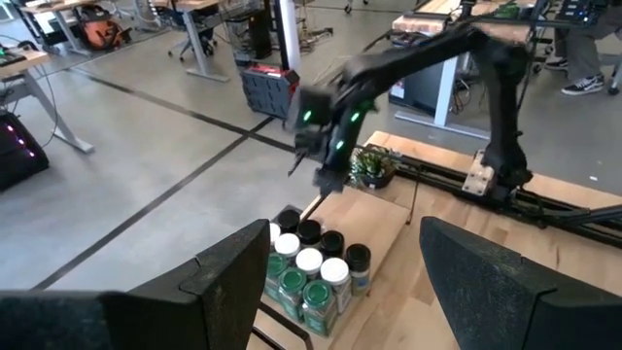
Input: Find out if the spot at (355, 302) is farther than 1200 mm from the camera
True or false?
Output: false
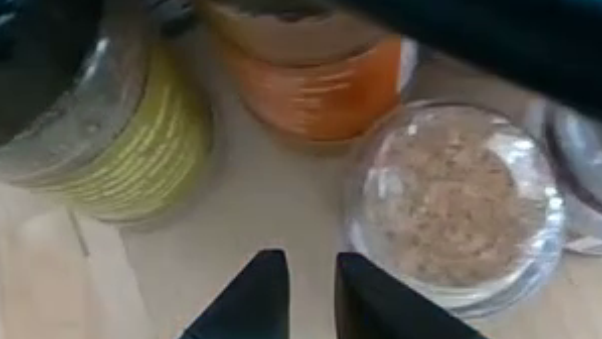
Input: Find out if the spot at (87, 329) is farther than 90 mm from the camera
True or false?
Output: true
